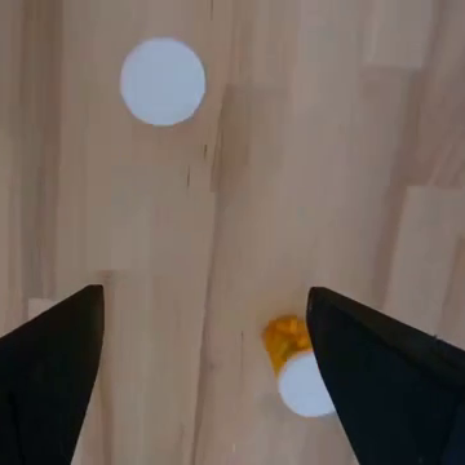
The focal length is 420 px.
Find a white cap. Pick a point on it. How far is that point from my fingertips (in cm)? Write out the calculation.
Where the fingertips would meet: at (214, 310), depth ≈ 11.0 cm
White cap: at (163, 70), depth ≈ 21.8 cm
Forward = object depth - fingertip depth = 21.8 - 11.0 = 10.8 cm
Right of the fingertips ≈ -1.7 cm
Down from the fingertips ≈ -10.6 cm
Total distance = √(forward² + right² + down²) = √(10.8² + (-1.7)² + (-10.6)²) = 15.2 cm
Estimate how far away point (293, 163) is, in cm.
29.7
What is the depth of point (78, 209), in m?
0.302
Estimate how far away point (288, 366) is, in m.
0.263
